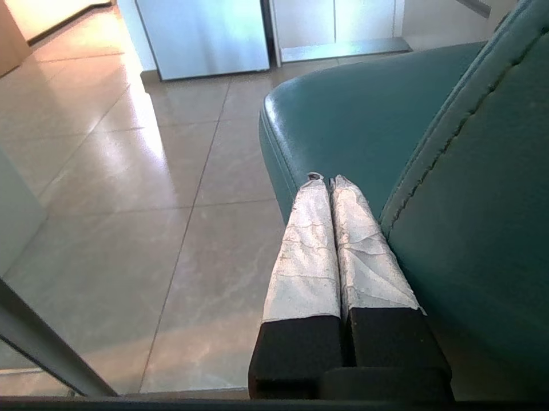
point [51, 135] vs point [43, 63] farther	point [43, 63]
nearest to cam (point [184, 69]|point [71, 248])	point [71, 248]
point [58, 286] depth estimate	1.055 m
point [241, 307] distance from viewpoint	0.914 m
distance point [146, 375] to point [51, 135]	1.445 m
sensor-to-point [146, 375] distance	0.819 m
